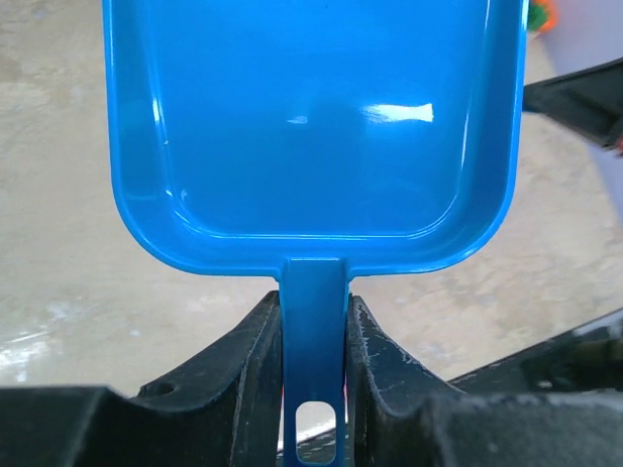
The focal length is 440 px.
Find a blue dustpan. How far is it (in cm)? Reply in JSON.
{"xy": [315, 99], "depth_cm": 13.8}
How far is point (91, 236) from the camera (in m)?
0.409
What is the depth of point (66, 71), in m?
0.446
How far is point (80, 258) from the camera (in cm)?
39.9
